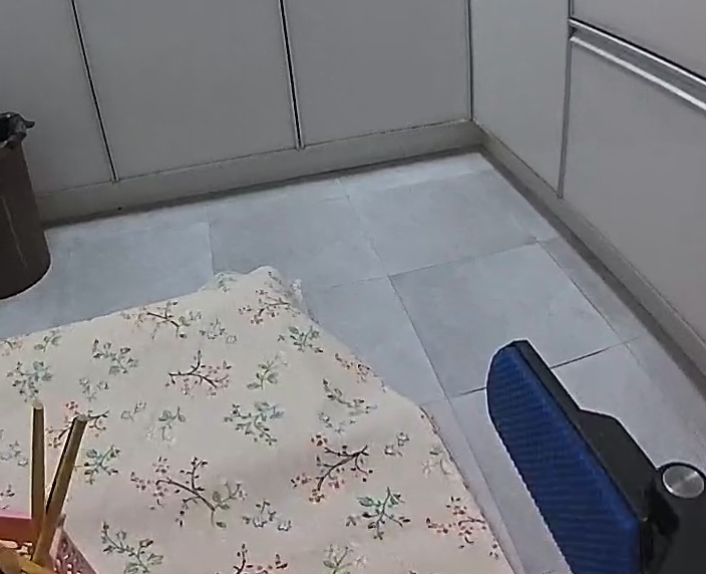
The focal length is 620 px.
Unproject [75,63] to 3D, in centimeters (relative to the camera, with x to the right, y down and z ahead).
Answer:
(-54.3, -43.4, 107.3)

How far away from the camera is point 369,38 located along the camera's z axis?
47.43 inches

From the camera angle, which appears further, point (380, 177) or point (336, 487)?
point (380, 177)

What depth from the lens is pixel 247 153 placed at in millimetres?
1293

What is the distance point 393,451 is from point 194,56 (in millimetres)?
949

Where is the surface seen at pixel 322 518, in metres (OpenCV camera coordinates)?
(-0.016, 0.166, 0.421)

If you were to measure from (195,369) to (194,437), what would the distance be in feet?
0.26

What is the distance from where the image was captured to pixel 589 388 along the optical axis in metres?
0.84

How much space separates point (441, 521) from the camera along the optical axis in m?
0.41

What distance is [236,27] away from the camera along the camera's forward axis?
1.12 m

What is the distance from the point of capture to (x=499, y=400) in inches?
4.64

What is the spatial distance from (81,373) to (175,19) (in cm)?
82.2

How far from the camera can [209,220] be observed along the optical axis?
1271 mm

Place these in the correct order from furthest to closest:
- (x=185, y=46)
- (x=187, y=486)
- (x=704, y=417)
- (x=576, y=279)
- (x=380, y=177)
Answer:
(x=380, y=177)
(x=185, y=46)
(x=576, y=279)
(x=704, y=417)
(x=187, y=486)

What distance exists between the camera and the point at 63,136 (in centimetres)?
115.7

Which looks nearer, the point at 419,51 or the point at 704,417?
the point at 704,417

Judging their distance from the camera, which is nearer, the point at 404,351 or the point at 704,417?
the point at 704,417

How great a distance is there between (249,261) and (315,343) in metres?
0.61

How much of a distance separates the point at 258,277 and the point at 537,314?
51.5cm

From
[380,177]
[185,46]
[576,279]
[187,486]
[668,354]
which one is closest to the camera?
[187,486]

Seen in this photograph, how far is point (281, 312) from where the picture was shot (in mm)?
596

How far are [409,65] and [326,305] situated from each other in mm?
575

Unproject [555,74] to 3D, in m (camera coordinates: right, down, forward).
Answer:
(0.357, -0.345, 0.977)
